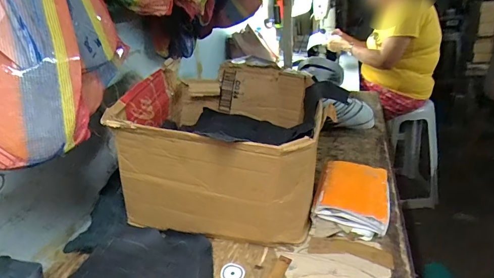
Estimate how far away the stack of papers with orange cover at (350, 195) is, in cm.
72.3
